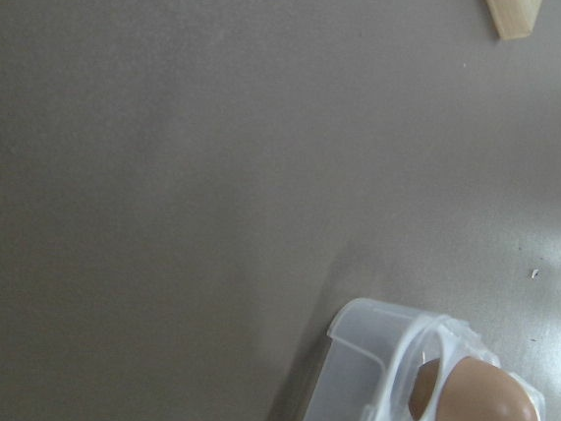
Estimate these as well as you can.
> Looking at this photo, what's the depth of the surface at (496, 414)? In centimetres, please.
About 17.7 centimetres.
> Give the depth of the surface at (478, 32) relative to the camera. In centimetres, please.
About 25.3 centimetres.
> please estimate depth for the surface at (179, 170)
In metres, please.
About 0.127 metres.
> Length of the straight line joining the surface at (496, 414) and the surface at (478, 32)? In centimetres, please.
About 19.5 centimetres.
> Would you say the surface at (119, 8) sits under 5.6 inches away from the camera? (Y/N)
Y.
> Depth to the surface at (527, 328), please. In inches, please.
About 14.9 inches.
